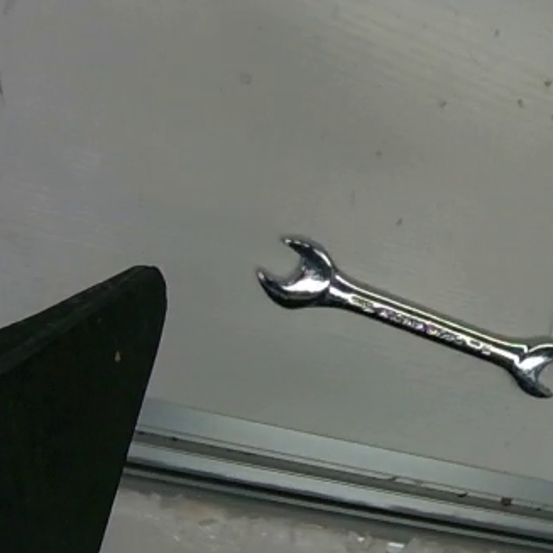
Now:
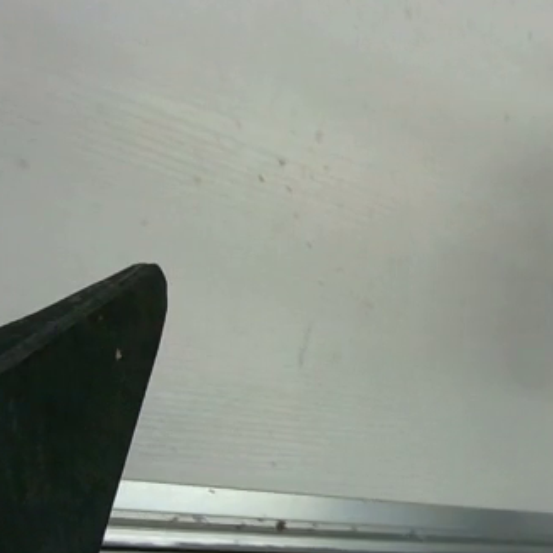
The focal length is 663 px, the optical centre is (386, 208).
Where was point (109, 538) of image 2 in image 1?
[326, 494]
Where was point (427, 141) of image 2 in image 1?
out of view
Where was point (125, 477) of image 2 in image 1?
[346, 435]
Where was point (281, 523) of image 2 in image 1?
[506, 499]
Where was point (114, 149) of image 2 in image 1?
[347, 63]
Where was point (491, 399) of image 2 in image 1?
out of view
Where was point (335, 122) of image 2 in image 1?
out of view
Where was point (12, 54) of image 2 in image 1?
out of view
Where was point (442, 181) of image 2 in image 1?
out of view
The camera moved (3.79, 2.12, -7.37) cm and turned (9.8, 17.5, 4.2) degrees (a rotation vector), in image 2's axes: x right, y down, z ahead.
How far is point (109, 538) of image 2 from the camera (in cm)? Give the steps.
Match in image 1: (326, 494)
Lens distortion: small
Without the rotation = (326, 494) rotated by (-9.8, -17.5, -4.2) degrees = (122, 684)
Shift in y = 684 − 538 = 146 px
Pixels from centre = 684 − 208 = 476 px
Depth = (focal length × move down − pixels from centre × move ahead) ÷ shift = (663 × 2.12 − 476 × (-7.37)) ÷ 146 = (1405.56 − (-3508.12)) ÷ 146 = 4913.68 ÷ 146 = 33.7 cm
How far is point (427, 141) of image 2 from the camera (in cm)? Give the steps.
Match in image 1: out of view, so can't triangulate
Depth by eye ≈ 44.7 cm
